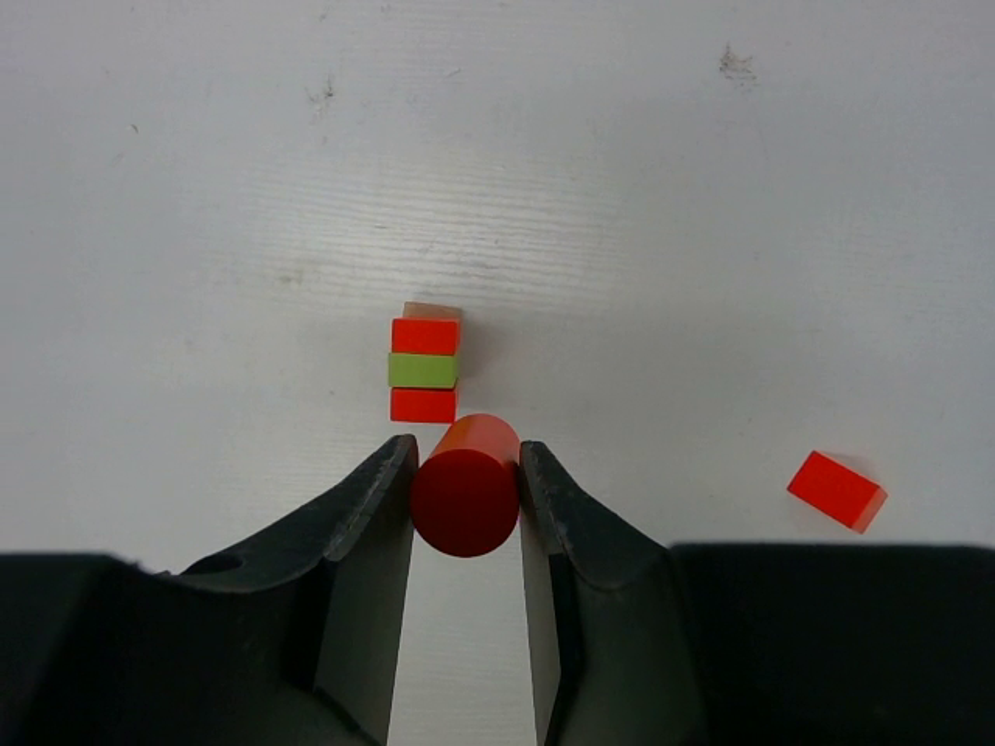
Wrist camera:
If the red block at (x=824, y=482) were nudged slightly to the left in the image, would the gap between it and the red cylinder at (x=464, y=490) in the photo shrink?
yes
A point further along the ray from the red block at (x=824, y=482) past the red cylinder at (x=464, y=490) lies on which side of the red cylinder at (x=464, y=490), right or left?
left
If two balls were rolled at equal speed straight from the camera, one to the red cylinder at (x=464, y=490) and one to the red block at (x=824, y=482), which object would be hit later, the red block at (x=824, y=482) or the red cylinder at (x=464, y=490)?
the red block
